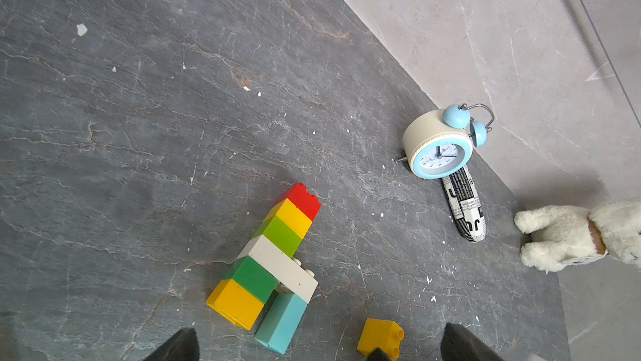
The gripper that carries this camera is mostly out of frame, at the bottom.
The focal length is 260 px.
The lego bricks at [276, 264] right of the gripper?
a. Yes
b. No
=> b.
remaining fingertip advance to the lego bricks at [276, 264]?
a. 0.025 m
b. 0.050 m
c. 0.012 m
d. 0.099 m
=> d.
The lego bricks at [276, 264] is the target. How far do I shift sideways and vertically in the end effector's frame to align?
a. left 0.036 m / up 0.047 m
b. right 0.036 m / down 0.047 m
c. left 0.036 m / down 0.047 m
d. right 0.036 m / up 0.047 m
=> c.
